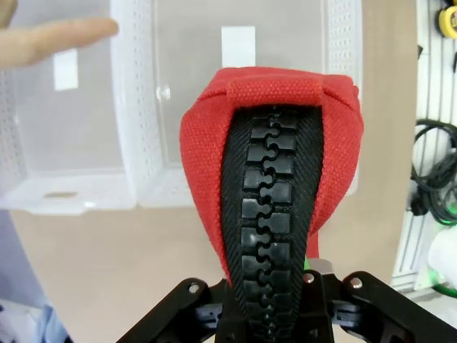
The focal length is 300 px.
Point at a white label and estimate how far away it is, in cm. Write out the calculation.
Location: (238, 38)
Endpoints: (221, 47), (255, 47)
Size in the image = 255 - 221 = 34 px
Real size ≈ 3.6 cm
Depth = focal length * real size / size in the image = 300 * 3.6 / 34 = 31.8 cm
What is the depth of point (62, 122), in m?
0.31
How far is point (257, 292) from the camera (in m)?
0.08
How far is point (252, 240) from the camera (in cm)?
7.5
